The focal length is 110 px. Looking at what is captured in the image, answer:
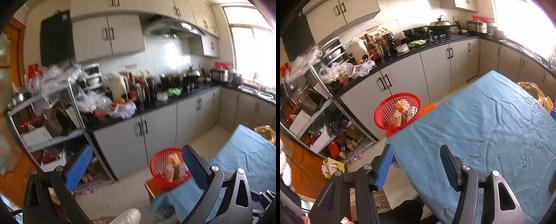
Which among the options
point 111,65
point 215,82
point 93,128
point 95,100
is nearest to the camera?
point 93,128

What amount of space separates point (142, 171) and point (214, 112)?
1.44m

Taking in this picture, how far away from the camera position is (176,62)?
1.42m

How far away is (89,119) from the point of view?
0.74 m

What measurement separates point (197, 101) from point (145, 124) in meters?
0.72

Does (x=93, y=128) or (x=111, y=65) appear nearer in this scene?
(x=93, y=128)

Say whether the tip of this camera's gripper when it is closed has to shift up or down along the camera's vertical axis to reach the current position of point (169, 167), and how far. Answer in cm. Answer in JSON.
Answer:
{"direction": "down", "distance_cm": 21.3}

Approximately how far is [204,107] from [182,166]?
111.1 centimetres

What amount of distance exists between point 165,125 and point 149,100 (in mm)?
298

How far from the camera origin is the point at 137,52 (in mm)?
1022

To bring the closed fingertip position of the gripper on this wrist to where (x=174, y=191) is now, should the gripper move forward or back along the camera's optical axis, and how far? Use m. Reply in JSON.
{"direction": "forward", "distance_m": 0.162}

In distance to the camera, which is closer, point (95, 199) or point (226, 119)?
point (95, 199)

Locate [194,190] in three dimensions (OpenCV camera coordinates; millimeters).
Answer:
(209, 277, 270)

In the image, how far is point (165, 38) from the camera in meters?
1.21

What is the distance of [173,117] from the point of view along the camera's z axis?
1.01m

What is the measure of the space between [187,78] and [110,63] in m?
0.99

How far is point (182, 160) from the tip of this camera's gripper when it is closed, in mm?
455

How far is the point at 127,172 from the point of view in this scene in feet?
3.48

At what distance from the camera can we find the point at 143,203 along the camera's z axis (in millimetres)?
775

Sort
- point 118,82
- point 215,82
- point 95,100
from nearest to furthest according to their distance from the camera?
point 95,100 → point 118,82 → point 215,82

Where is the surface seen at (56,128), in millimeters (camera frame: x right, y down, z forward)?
(-644, 108, 659)

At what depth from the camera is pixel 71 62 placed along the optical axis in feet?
2.89

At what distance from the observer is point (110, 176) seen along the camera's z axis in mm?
986

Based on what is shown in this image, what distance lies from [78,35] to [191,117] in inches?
57.48

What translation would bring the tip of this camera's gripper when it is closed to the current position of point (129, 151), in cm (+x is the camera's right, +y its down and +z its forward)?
(-7.5, 30.9, 81.4)

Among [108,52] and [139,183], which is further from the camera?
[139,183]

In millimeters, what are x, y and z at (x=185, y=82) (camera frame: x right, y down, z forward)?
(642, -444, 1277)
